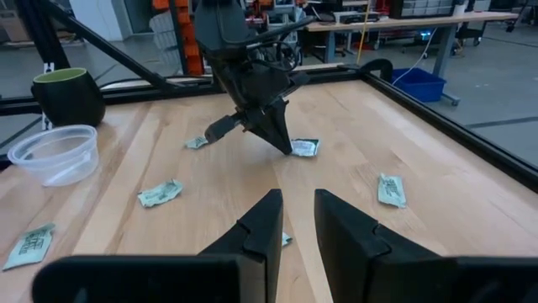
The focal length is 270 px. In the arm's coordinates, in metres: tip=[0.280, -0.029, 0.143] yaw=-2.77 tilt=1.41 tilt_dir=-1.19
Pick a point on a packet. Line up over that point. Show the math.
Packet: pixel (391, 189)
Spot straight below the gripper: below the picture
Offset right in the picture ≈ 0.133 m
Offset up in the picture ≈ 0.189 m
Picture right, in the arm's axes = (cos(yaw), sin(yaw)) = (cos(-2.77), sin(-2.77)) = (-0.932, -0.363)
Picture up, in the arm's axes = (-sin(yaw), cos(yaw)) = (0.363, -0.932)
Move = offset right * picture right + offset up * picture up = 0.133 * (-0.932, -0.363) + 0.189 * (0.363, -0.932) = (-0.055, -0.224) m
New position = tip + move = (0.280, -0.029) + (-0.055, -0.224) = (0.225, -0.253) m
Distance to move = sqrt((-0.055)^2 + (-0.224)^2) = 0.231 m
Lined up before the move (within 0.02 m)? 0.231 >= 0.02, so no
